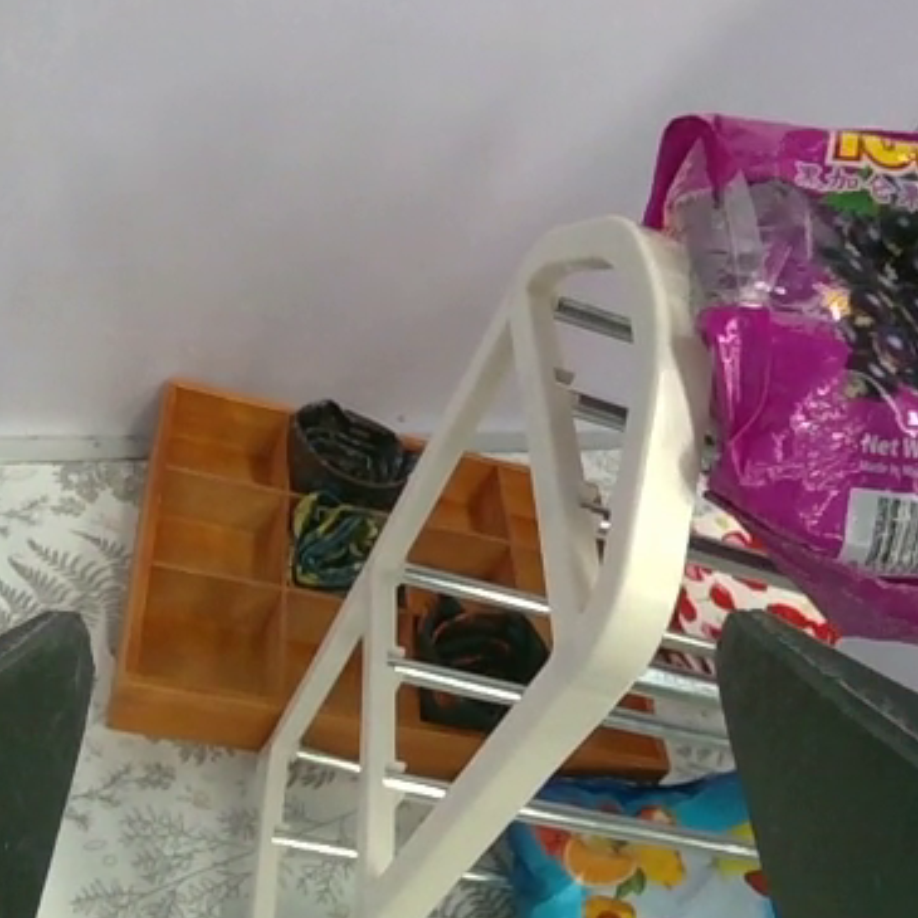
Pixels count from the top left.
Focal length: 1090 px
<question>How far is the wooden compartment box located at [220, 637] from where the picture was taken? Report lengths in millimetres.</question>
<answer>664</answer>
